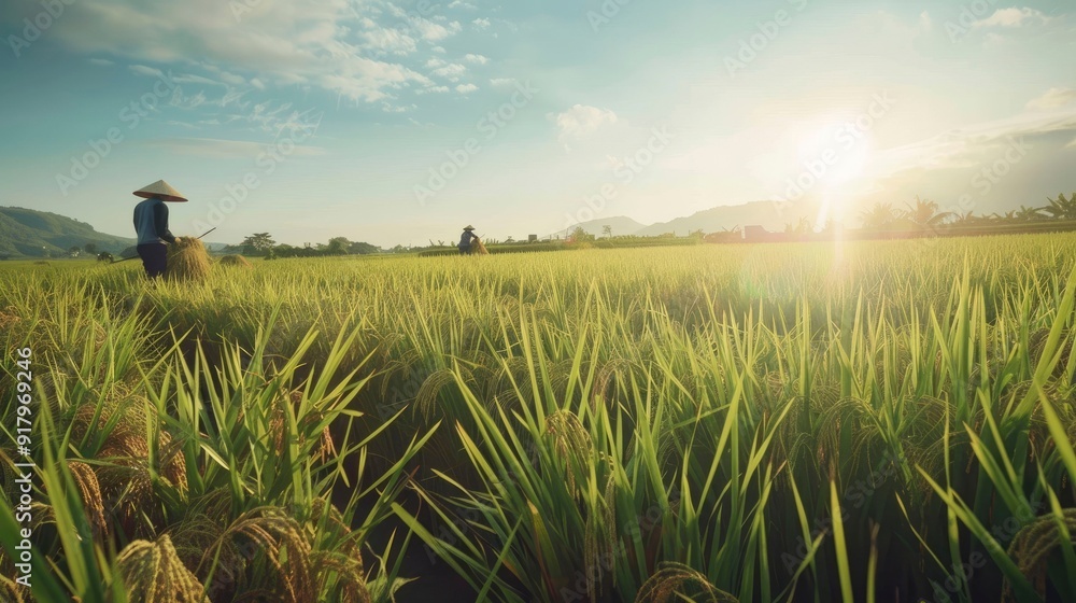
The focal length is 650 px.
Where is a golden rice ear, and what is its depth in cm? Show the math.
Location: (570, 445)
Edges: (558, 410), (582, 480)
Size in pixels = sqrt((582 - 558)^2 + (480 - 410)^2) = 74 px
Actual size: about 15.1 cm
Distance = focal length * actual size / size in pixels = 650 * 15.1 / 74 = 132.6 cm
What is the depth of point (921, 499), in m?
1.382
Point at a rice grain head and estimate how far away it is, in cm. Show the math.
Location: (89, 496)
Edges: (78, 461), (104, 537)
Size in pixels = sqrt((104 - 78)^2 + (537 - 461)^2) = 80 px
Actual size: about 16.5 cm
Distance = focal length * actual size / size in pixels = 650 * 16.5 / 80 = 134.1 cm
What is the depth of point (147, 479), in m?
1.460
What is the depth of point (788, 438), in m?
1.514
